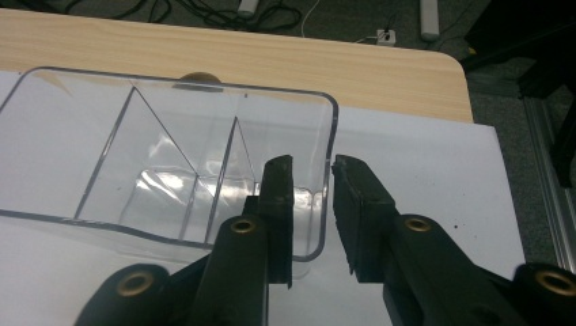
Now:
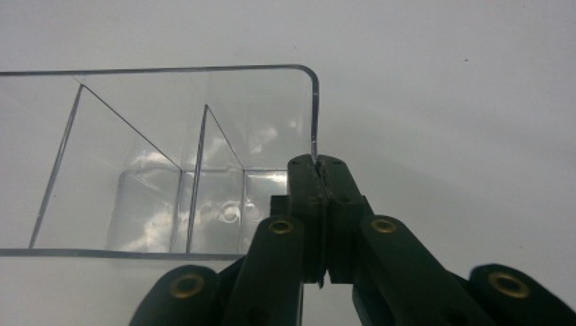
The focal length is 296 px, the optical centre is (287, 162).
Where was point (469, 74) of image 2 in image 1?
[118, 206]
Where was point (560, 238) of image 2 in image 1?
out of view
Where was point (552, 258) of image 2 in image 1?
out of view
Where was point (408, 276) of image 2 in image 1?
on the gripper
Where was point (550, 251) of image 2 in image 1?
out of view
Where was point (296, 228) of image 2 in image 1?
on the gripper
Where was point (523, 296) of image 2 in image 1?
on the gripper
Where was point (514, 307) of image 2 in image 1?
on the gripper
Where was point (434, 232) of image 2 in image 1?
out of view
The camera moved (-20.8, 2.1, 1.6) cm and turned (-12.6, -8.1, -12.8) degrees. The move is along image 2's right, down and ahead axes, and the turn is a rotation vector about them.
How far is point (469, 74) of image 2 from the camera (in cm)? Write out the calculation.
In image 1: (118, 206)
Lens distortion: small
With the camera's turn undone = (118, 206) rotated by (12.6, 8.1, 12.8) degrees = (171, 109)
Disparity in x = 171 - 469 = -298 px
Pixels from centre = 171 - 287 = -116 px
Depth = (focal length * move right - pixels from centre * move ahead) / disparity = (296 * (-20.8) - (-116) * 1.6) / (-298) = (-6156.8 - (-185.6)) / (-298) = -5971.2 / (-298) = 20.0 cm
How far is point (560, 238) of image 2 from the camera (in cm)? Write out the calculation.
In image 1: out of view, so can't triangulate
Depth ~ 17.1 cm
